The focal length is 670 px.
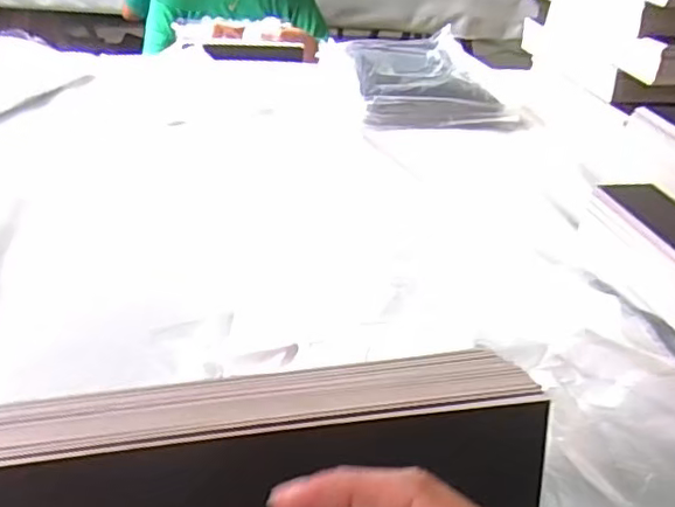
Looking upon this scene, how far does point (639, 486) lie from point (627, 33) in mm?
848

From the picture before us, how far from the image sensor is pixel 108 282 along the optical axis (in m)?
0.689

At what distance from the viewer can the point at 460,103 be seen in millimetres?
1145

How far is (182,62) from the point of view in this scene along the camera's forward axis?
1.292 m

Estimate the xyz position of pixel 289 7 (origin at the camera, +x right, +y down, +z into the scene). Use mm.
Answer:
(-115, -585, 1603)

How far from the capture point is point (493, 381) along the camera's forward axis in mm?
299

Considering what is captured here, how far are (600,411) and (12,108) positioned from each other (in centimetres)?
97.9

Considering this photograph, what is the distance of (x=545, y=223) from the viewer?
83.4 cm

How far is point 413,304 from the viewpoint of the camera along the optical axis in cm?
62.6

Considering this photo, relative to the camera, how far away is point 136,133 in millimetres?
1056

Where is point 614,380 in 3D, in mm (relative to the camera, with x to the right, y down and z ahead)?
(225, 103, 547)

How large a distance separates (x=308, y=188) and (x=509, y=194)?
0.909ft

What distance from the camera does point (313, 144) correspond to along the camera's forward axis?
105.4 centimetres

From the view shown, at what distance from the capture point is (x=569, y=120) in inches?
47.98

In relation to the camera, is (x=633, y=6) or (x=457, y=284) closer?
(x=457, y=284)

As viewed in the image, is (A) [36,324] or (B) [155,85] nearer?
(A) [36,324]

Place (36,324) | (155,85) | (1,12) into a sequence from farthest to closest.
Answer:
(1,12)
(155,85)
(36,324)

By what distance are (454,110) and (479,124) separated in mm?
50

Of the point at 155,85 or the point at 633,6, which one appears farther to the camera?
the point at 155,85

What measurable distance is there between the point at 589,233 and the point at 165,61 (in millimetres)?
888

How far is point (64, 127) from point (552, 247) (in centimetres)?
74.3

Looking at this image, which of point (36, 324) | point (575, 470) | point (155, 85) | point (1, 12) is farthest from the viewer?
point (1, 12)

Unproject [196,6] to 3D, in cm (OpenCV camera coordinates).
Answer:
(-33.6, -59.0, 160.8)
